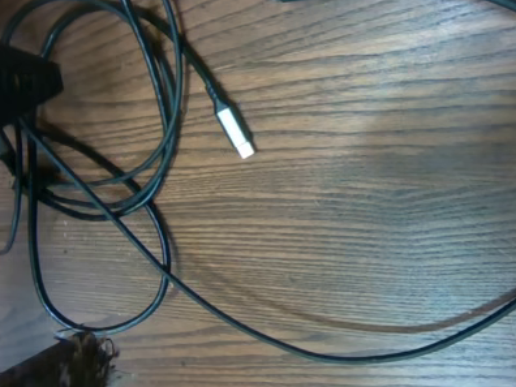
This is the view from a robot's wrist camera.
Q: left/right + up/down from the gripper axis to the silver connector at (227, 119)
Answer in a sentence.
A: It needs 5.1 cm to the left and 1.8 cm up.
Q: what's the forward distance to the silver connector at (227, 119) from the fingertips along the gripper's axis
Answer in a sentence.
A: The silver connector at (227, 119) is 15.2 cm ahead.
